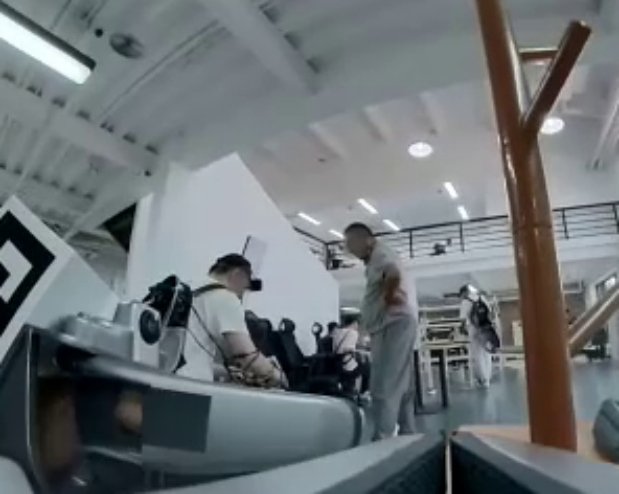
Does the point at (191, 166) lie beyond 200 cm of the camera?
Yes.
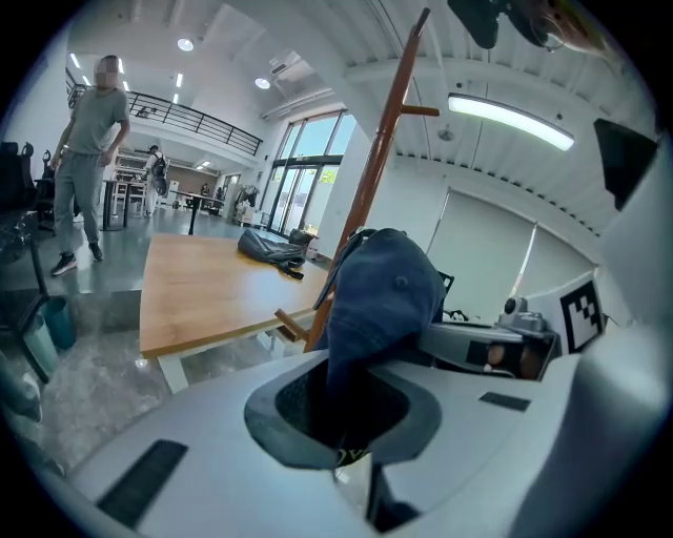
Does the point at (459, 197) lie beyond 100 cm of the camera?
Yes.
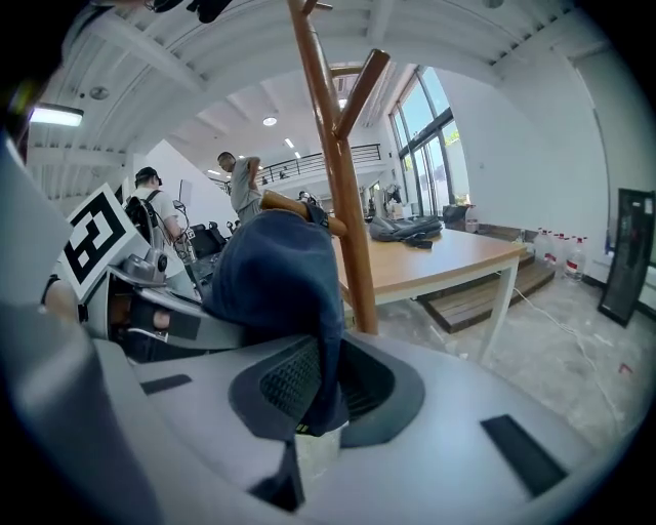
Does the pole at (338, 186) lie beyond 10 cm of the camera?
Yes.
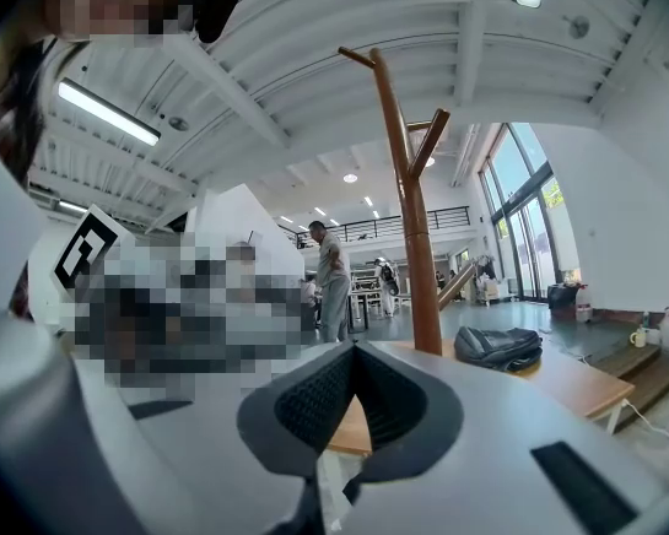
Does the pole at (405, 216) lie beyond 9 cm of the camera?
Yes.
